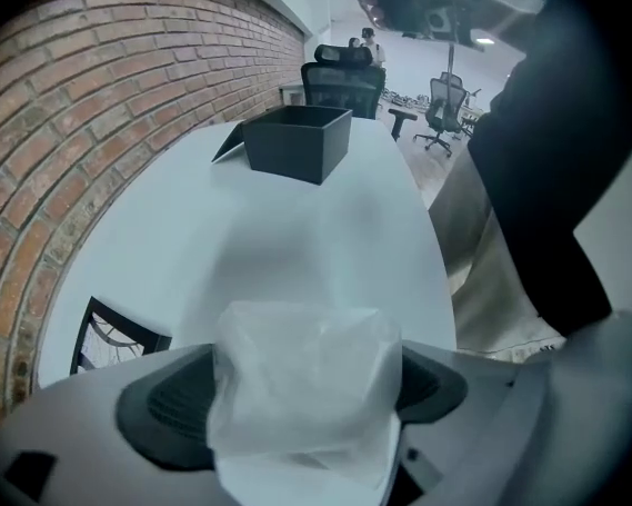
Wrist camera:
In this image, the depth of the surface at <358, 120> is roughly 36.9cm.
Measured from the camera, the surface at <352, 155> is 25.3cm away.
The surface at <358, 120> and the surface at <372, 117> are 76.6cm apart.
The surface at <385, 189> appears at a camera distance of 20.2cm.
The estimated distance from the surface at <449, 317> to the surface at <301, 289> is 12.7cm.
